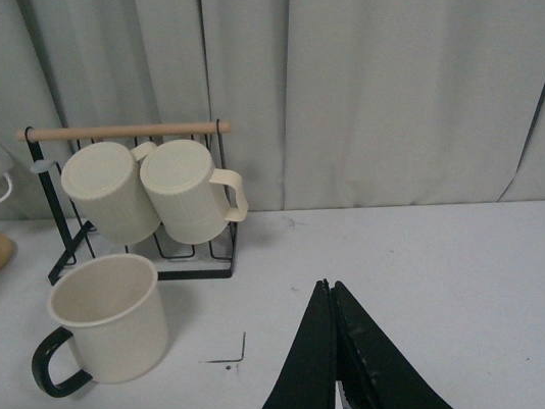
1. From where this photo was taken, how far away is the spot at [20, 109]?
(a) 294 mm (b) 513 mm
b
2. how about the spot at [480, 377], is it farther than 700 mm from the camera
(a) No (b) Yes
a
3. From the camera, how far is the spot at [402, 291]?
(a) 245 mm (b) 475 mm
b
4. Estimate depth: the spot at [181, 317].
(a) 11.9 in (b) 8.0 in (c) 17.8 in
c
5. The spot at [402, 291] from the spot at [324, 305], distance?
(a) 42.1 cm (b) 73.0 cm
a
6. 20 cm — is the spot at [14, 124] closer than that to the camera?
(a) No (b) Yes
a
